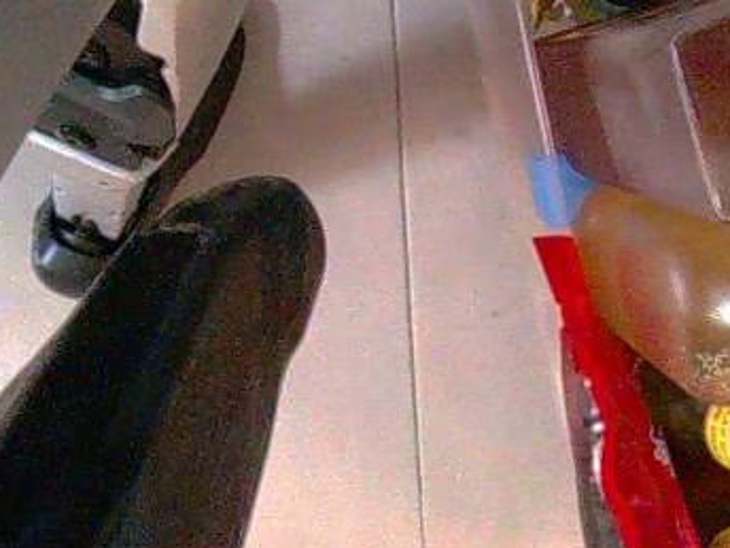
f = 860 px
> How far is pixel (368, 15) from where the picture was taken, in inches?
The depth is 24.0 in.
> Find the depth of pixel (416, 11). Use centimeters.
Approximately 61.6 cm.
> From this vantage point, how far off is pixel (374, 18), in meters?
The camera is 0.611 m from pixel (374, 18).
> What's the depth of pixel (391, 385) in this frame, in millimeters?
The depth is 638 mm.
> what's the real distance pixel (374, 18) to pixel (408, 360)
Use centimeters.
The distance is about 24.9 cm.
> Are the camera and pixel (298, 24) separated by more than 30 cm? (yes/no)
yes
